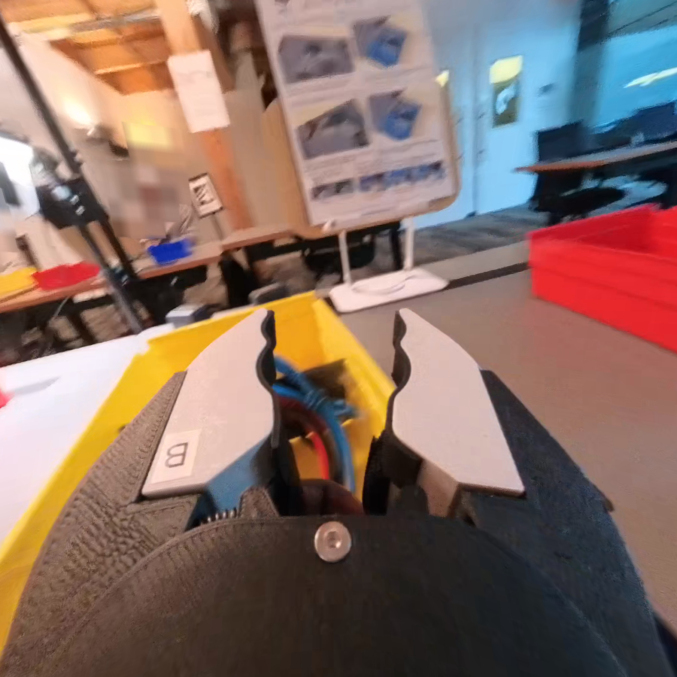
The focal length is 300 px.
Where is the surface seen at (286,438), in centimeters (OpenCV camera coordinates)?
(-4.2, 8.2, 24.8)

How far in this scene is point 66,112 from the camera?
3.618m

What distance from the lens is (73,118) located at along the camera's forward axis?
370.5 centimetres

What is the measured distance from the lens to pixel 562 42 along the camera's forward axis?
162.33 inches

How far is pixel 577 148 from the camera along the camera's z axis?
255.8 cm

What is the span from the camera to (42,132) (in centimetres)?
351.7

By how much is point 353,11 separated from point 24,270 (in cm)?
252.4

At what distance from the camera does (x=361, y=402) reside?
0.248 meters

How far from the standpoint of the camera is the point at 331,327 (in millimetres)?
317

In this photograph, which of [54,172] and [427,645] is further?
[54,172]

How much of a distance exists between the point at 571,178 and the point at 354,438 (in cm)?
293.5

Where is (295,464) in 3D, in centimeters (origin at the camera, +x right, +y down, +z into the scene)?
(-3.5, 10.3, 24.7)

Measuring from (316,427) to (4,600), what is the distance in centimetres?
17.2

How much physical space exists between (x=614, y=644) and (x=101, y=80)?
7.294 metres

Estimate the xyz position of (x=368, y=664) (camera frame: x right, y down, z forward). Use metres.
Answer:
(0.004, 0.041, 0.039)

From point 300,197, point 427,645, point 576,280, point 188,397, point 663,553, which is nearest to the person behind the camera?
point 427,645

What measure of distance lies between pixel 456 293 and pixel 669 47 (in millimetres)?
6259

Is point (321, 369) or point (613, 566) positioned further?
point (321, 369)

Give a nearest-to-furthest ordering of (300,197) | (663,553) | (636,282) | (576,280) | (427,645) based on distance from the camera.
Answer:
(427,645), (663,553), (636,282), (576,280), (300,197)

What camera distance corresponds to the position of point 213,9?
124.68 inches

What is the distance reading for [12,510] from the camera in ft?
0.977

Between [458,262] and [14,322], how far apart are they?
2.540 meters
